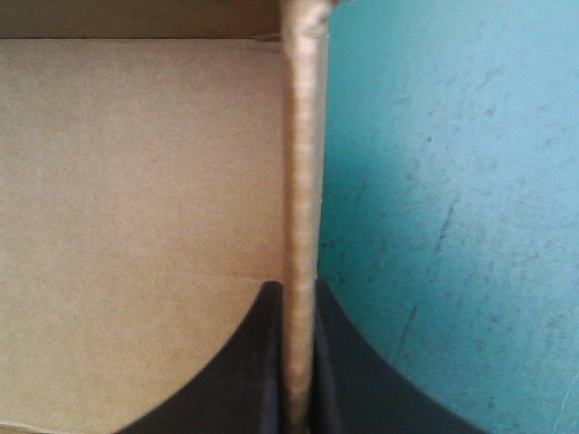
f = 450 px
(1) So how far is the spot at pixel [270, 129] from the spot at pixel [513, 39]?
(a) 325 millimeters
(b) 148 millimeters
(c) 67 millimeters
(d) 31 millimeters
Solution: b
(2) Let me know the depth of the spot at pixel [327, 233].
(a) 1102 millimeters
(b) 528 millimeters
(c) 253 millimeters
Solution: c
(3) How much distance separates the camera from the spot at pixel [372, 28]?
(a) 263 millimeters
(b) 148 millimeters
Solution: a
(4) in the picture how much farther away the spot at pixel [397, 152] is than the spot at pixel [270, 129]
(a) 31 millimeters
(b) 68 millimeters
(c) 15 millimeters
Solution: b
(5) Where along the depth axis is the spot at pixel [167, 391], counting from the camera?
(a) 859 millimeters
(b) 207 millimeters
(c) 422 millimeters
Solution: b
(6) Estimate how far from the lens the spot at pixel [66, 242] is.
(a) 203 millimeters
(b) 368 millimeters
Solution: a
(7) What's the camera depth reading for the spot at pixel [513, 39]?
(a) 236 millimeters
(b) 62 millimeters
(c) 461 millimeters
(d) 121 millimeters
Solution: a
